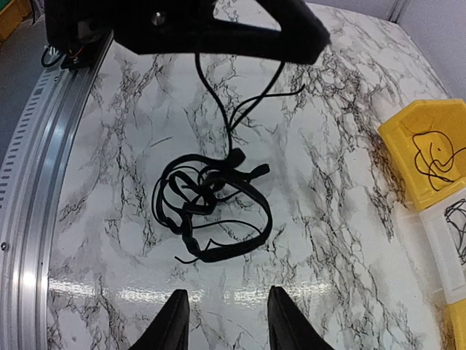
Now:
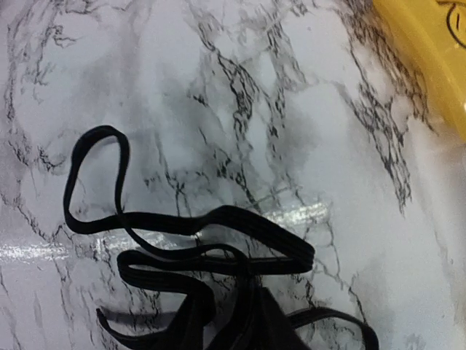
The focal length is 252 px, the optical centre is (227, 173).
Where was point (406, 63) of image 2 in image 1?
[396, 175]
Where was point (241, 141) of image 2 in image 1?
[328, 207]
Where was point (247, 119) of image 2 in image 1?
[331, 199]
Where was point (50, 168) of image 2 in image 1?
[243, 207]
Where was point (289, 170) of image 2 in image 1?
[345, 220]
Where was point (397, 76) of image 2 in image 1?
[391, 182]
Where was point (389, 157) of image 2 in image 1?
[384, 218]
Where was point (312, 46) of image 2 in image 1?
[355, 168]
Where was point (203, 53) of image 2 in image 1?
[313, 167]
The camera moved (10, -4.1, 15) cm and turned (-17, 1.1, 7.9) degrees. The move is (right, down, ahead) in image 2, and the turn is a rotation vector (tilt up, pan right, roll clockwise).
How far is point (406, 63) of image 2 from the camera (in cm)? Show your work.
Match in image 1: (396, 175)
Lens distortion: too large to triangulate
Estimated depth: about 12.1 cm
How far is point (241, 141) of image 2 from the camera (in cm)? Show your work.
Match in image 1: (328, 207)
Lens distortion: too large to triangulate
Estimated depth: about 10.9 cm
